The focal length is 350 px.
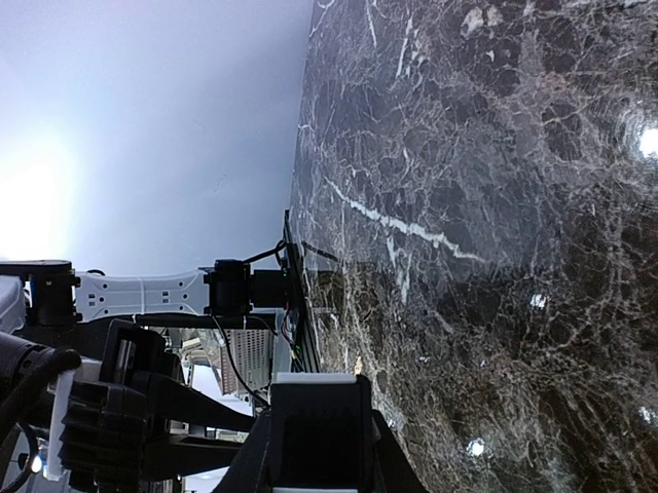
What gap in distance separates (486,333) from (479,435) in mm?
40

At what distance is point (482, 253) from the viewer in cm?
12.0

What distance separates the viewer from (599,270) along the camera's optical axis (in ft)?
0.229

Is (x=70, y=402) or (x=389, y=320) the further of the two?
(x=389, y=320)

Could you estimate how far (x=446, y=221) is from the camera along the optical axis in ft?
0.479

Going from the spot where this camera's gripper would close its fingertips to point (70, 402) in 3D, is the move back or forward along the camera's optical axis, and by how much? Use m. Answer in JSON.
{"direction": "back", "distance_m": 0.020}

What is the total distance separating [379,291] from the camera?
221 mm

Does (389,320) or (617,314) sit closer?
(617,314)

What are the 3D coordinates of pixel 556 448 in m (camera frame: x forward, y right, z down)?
(0.075, 0.069, 0.058)

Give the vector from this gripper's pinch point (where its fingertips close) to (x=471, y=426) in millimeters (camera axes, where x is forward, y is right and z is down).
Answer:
(23, 59, 18)

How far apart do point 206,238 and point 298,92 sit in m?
0.362

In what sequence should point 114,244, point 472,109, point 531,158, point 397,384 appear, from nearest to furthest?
point 531,158, point 472,109, point 397,384, point 114,244

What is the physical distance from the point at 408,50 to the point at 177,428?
0.811 feet

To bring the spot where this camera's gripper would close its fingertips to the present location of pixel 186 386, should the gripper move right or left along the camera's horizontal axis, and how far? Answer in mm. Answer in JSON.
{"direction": "left", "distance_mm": 66}

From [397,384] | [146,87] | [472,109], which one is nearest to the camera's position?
[472,109]

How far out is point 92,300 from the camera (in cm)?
39.0

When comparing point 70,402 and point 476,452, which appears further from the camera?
point 476,452

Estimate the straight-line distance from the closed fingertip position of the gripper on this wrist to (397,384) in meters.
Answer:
0.106

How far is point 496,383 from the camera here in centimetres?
10.7

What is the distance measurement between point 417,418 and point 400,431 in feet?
0.083

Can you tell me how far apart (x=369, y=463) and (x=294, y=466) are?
16mm

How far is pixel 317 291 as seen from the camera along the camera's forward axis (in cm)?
40.7

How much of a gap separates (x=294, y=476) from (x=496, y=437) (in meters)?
0.079

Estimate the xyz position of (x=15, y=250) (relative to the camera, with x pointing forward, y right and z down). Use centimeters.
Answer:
(65.2, -75.4, 0.5)

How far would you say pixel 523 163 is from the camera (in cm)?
9.8

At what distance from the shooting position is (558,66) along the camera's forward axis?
78mm

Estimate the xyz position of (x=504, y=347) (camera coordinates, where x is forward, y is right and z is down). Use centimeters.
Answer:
(10.5, 6.3, 3.4)
